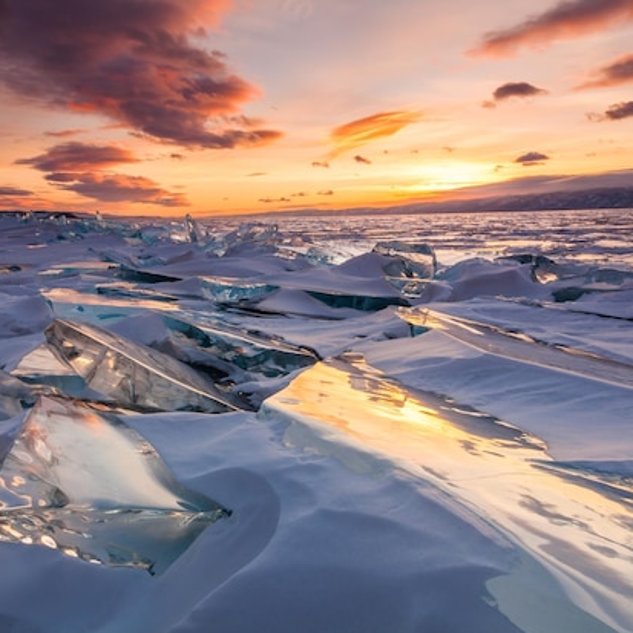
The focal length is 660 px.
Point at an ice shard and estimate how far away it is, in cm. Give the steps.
Location: (91, 492)
Endpoints: (2, 468), (216, 520)
Size in the image = sqrt((216 - 2)**2 + (520 - 468)**2) = 220 px
Physical size ~ 50.0 cm
Distance from the camera = focal length * physical size / size in the image = 660 * 50.0 / 220 = 150.0 cm
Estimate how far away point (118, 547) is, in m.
1.414
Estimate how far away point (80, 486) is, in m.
1.520
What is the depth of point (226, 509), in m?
1.510
